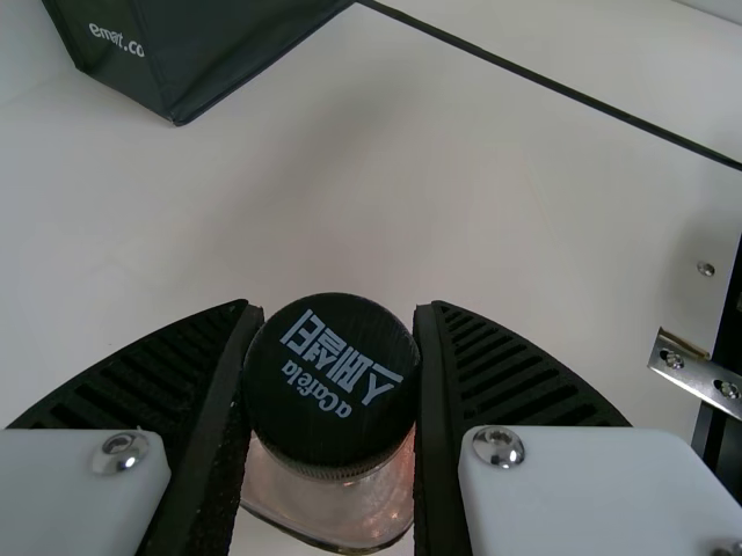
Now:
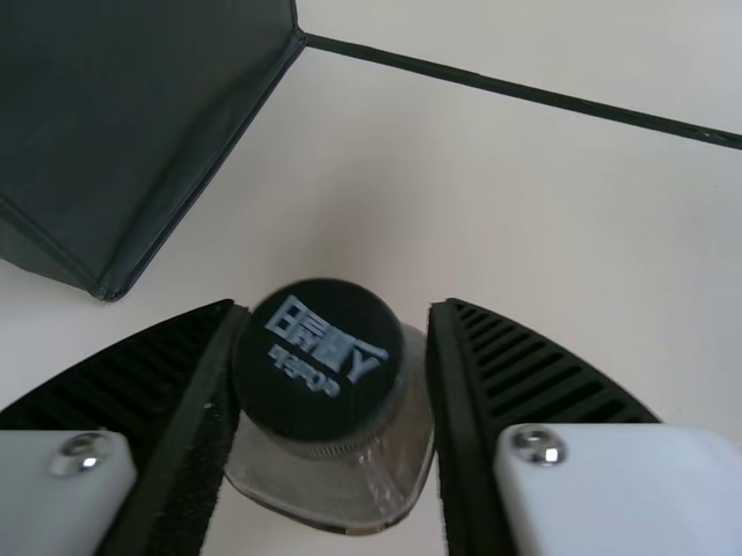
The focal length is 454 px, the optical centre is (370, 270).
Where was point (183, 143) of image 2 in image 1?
[252, 32]
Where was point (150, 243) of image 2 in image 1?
[211, 95]
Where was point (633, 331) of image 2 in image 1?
[540, 222]
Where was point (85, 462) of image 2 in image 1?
on the gripper
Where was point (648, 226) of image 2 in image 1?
[572, 166]
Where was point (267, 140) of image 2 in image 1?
[310, 55]
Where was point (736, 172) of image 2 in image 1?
[647, 149]
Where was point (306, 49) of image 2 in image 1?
[355, 4]
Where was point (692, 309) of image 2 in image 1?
[586, 220]
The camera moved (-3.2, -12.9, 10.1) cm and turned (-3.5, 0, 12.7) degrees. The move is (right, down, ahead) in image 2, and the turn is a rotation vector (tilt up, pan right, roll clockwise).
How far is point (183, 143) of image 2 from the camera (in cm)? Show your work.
Same point in image 1: (252, 32)
Lens distortion: small
With the camera's turn undone = (252, 32) rotated by (3.5, 0, -12.7) degrees = (194, 29)
Shift in y = 29 - 143 = -114 px
Pixels from centre = 29 - 270 = -241 px
Depth = (focal length * move down - pixels from centre * move ahead) / shift = (454 * (-12.9) - (-241) * 10.1) / (-114) = (-5856.6 - (-2434.1)) / (-114) = -3422.5 / (-114) = 30.0 cm
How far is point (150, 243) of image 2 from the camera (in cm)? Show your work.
Same point in image 1: (211, 95)
Lens distortion: small
With the camera's turn undone = (211, 95) rotated by (3.5, 0, -12.7) degrees = (169, 103)
Shift in y = 103 - 243 = -140 px
Pixels from centre = 103 - 270 = -167 px
Depth = (focal length * move down - pixels from centre * move ahead) / shift = (454 * (-12.9) - (-167) * 10.1) / (-140) = (-5856.6 - (-1686.7)) / (-140) = -4169.9 / (-140) = 29.8 cm
